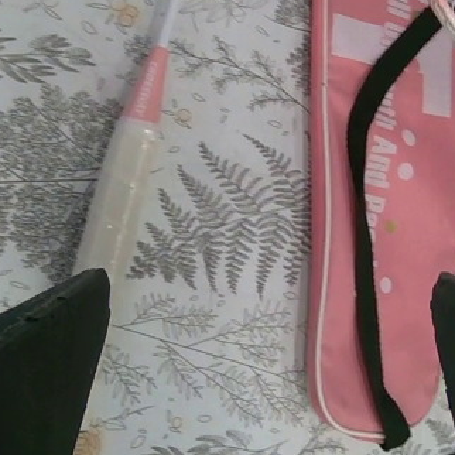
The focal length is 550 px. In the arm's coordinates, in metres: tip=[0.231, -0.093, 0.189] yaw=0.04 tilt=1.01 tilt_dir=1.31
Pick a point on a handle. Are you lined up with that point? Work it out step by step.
Handle: at (109, 235)
Where the gripper would land, going straight down: (134, 265)
Gap right in the image ≈ -0.017 m
Gap up in the image ≈ 0.017 m
Image right, in the arm's axes = (cos(yaw), sin(yaw)) = (cos(0.04), sin(0.04)) = (0.999, 0.040)
Image up, in the arm's axes = (-sin(yaw), cos(yaw)) = (-0.040, 0.999)
Move = gap right · image right + gap up · image up = -0.017 · (0.999, 0.040) + 0.017 · (-0.040, 0.999) = (-0.018, 0.016) m
New position = tip + move = (0.231, -0.093) + (-0.018, 0.016) = (0.213, -0.077) m
Length of the move = √((-0.018)² + 0.016²) = 0.024 m
Lined up (within 0.02 m)? 0.024 ≥ 0.02, so no
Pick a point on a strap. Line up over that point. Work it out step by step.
Strap: at (423, 28)
Where the gripper would land, going straight down: (134, 265)
Gap right in the image ≈ 0.190 m
Gap up in the image ≈ 0.167 m
Image right, in the arm's axes = (cos(yaw), sin(yaw)) = (cos(0.04), sin(0.04)) = (0.999, 0.040)
Image up, in the arm's axes = (-sin(yaw), cos(yaw)) = (-0.040, 0.999)
Move = gap right · image right + gap up · image up = 0.190 · (0.999, 0.040) + 0.167 · (-0.040, 0.999) = (0.183, 0.174) m
New position = tip + move = (0.231, -0.093) + (0.183, 0.174) = (0.414, 0.081) m
Length of the move = √(0.183² + 0.174²) = 0.253 m
Already lined up (within 0.02 m)? 0.253 ≥ 0.02, so no
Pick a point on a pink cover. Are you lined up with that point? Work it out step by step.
Pink cover: at (433, 129)
Where the gripper would land, going straight down: (134, 265)
Gap right in the image ≈ 0.200 m
Gap up in the image ≈ 0.097 m
Image right, in the arm's axes = (cos(yaw), sin(yaw)) = (cos(0.04), sin(0.04)) = (0.999, 0.040)
Image up, in the arm's axes = (-sin(yaw), cos(yaw)) = (-0.040, 0.999)
Move = gap right · image right + gap up · image up = 0.200 · (0.999, 0.040) + 0.097 · (-0.040, 0.999) = (0.196, 0.105) m
New position = tip + move = (0.231, -0.093) + (0.196, 0.105) = (0.427, 0.012) m
Length of the move = √(0.196² + 0.105²) = 0.222 m
Lined up (within 0.02 m)? 0.222 ≥ 0.02, so no
